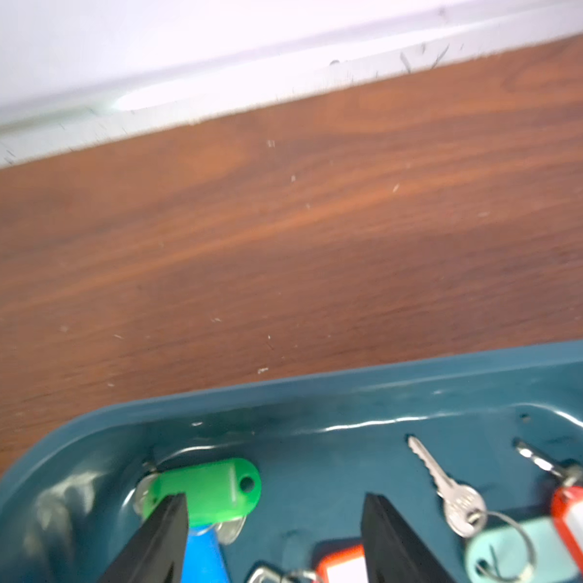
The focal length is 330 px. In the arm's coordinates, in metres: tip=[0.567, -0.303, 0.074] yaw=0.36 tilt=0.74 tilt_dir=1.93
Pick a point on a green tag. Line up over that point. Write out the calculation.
Green tag: pixel (210, 487)
Spot straight below the gripper: (268, 472)
Gap right in the picture ≈ -0.024 m
Gap up in the picture ≈ -0.003 m
Picture right, in the arm's axes = (cos(yaw), sin(yaw)) = (cos(0.36), sin(0.36)) = (0.936, 0.352)
Picture up, in the arm's axes = (-sin(yaw), cos(yaw)) = (-0.352, 0.936)
Move = gap right * picture right + gap up * picture up = -0.024 * (0.936, 0.352) + (-0.003) * (-0.352, 0.936) = (-0.021, -0.011) m
New position = tip + move = (0.567, -0.303) + (-0.021, -0.011) = (0.546, -0.314) m
Distance to move = sqrt((-0.021)^2 + (-0.011)^2) = 0.024 m
Lined up to begin with (within 0.02 m)? 0.024 >= 0.02, so no
